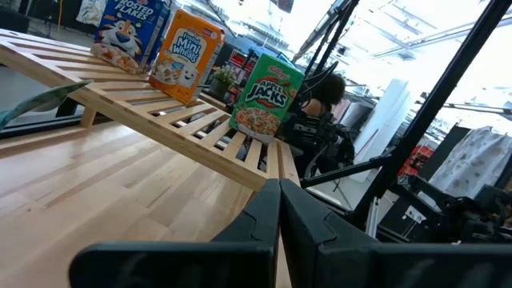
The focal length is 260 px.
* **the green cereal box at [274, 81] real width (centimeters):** 7.2
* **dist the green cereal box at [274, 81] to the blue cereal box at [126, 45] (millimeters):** 239
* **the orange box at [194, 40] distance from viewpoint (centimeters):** 38.5
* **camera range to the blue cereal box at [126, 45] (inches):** 15.9
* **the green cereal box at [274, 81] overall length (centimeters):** 12.1
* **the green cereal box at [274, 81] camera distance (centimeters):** 39.1
